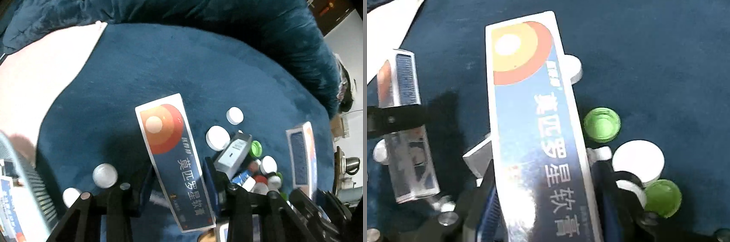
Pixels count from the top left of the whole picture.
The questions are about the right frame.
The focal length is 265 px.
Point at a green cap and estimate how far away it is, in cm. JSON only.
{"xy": [603, 124], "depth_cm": 22.7}
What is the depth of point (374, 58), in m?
0.404
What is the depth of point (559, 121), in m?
0.108
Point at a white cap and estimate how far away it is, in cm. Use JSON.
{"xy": [639, 161], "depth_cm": 19.4}
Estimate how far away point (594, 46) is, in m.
0.276
